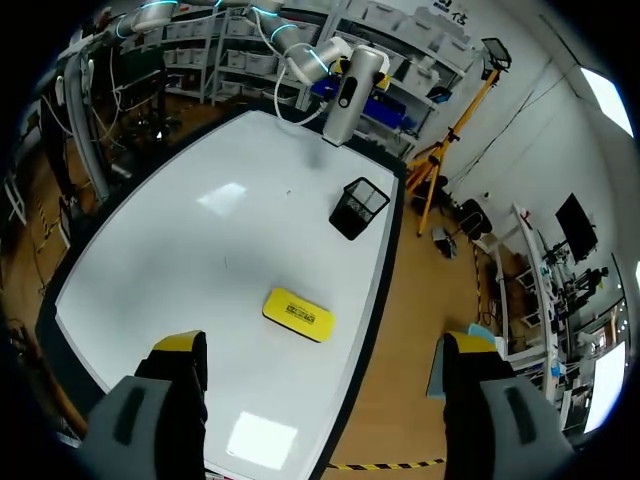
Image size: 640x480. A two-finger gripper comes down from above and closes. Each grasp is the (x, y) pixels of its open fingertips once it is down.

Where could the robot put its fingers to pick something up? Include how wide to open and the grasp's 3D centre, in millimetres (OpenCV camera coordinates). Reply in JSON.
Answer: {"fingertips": [[342, 191], [379, 217]], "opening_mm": 90, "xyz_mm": [72, -81, 414]}

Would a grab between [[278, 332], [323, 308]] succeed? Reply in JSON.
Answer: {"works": true}

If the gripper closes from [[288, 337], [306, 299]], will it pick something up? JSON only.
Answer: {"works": true}

